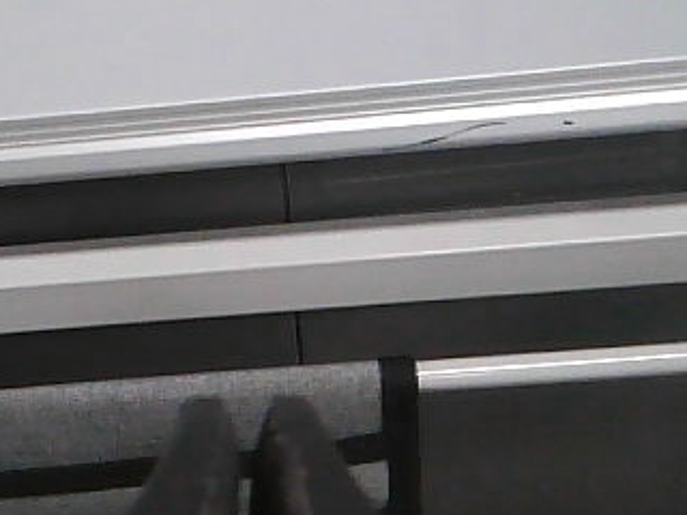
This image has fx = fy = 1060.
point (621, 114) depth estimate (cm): 28.6
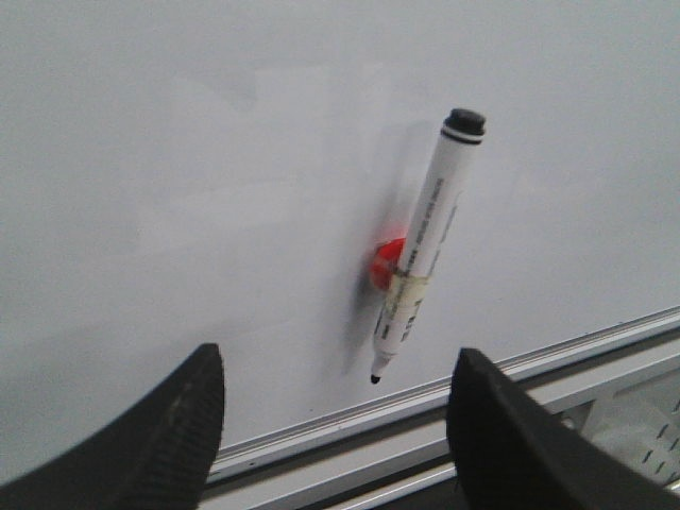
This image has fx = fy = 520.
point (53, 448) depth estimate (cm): 22.2
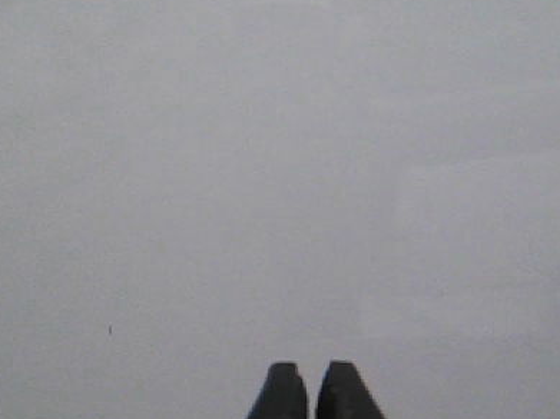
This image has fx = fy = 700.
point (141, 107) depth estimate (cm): 25.1
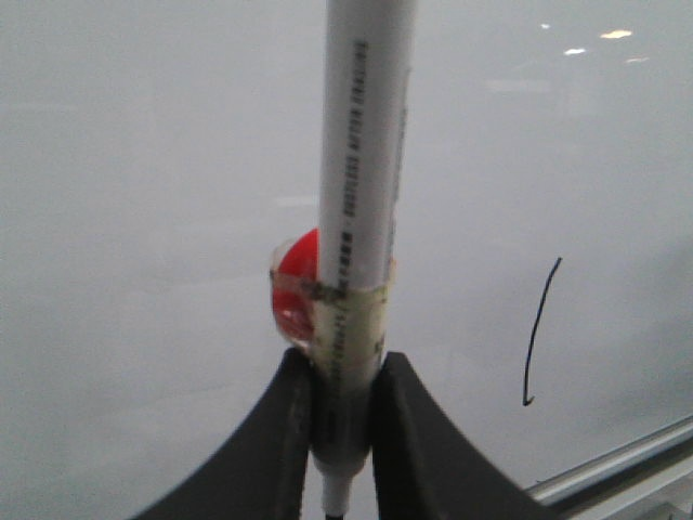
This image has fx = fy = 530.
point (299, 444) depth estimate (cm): 7.9
